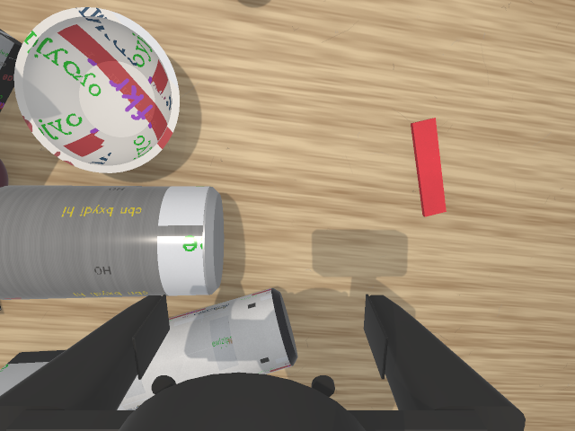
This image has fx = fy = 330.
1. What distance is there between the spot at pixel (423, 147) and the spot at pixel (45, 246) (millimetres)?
237mm
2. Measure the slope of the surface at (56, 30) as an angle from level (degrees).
72°
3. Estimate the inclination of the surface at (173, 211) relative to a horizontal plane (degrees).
45°
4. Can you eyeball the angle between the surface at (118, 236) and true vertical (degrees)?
69°
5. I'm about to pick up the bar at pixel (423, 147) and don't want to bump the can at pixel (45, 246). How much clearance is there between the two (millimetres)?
140mm
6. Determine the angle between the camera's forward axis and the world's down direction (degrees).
14°
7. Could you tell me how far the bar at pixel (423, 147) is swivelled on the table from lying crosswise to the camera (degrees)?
77°
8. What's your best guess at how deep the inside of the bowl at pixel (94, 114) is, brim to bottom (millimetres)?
25mm
